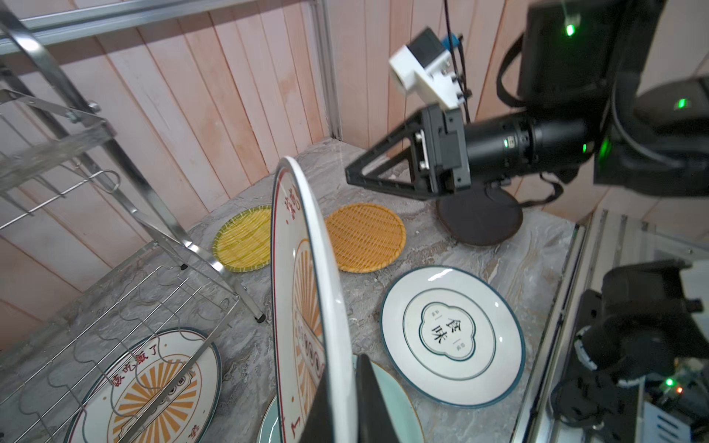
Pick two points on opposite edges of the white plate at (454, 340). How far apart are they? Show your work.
True size: about 19.0 cm
Opposite edges: (412, 384), (493, 289)
Apparent size = sqrt((493 - 412)^2 + (384 - 289)^2) = 125 px
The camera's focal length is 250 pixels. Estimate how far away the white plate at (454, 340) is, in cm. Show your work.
Depth = focal length * true size / apparent size = 250 * 19.0 / 125 = 38.0 cm
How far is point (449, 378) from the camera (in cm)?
33.7
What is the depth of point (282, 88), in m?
0.685
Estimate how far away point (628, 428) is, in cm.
28.2
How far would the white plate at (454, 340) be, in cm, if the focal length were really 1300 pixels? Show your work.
Depth = focal length * true size / apparent size = 1300 * 19.0 / 125 = 197.6 cm
